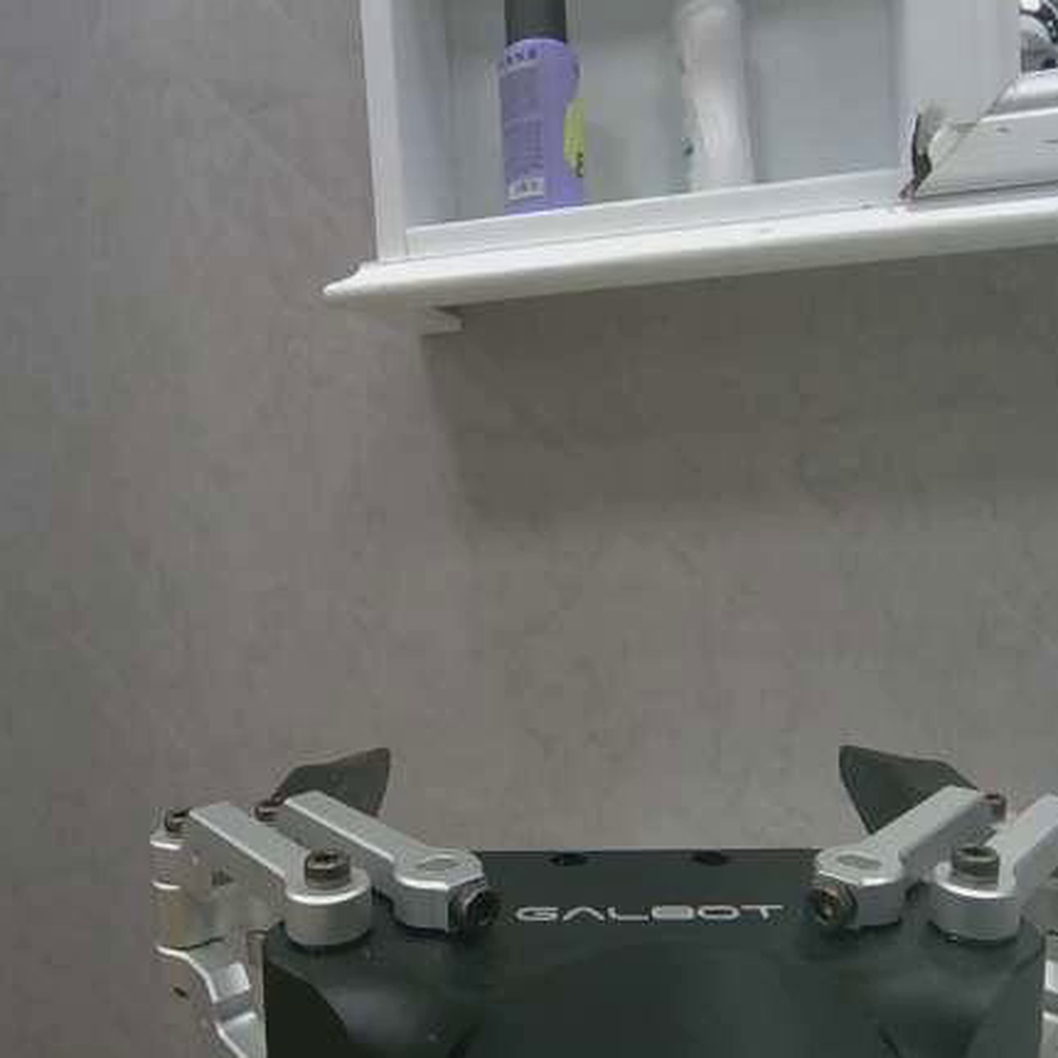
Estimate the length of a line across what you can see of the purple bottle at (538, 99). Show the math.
True size ≈ 4.0 cm
Edges: (500, 102), (576, 98)
Apparent size = sqrt((576 - 500)^2 + (102 - 98)^2) = 76 px
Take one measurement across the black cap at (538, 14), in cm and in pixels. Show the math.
True size ≈ 3.1 cm
Edges: (505, 16), (564, 13)
Apparent size = sqrt((564 - 505)^2 + (16 - 13)^2) = 59 px
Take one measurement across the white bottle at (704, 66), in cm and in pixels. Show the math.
True size ≈ 3.3 cm
Edges: (683, 68), (744, 63)
Apparent size = sqrt((744 - 683)^2 + (68 - 63)^2) = 61 px
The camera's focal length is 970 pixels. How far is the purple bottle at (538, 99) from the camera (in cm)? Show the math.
Distance from the camera = focal length * true size / apparent size = 970 * 4.0 / 76 = 51.1 cm
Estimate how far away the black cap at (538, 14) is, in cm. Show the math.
Distance from the camera = focal length * true size / apparent size = 970 * 3.1 / 59 = 51.0 cm
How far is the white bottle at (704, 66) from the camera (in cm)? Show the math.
Distance from the camera = focal length * true size / apparent size = 970 * 3.3 / 61 = 52.5 cm
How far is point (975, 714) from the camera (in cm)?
55.7
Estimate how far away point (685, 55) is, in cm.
52.2
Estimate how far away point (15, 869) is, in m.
0.72
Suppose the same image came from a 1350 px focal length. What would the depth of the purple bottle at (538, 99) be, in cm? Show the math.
Distance from the camera = focal length * true size / apparent size = 1350 * 4.0 / 76 = 71.1 cm
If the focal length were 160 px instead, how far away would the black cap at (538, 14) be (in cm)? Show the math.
Distance from the camera = focal length * true size / apparent size = 160 * 3.1 / 59 = 8.4 cm
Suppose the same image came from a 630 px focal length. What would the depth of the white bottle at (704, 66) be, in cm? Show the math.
Distance from the camera = focal length * true size / apparent size = 630 * 3.3 / 61 = 34.1 cm
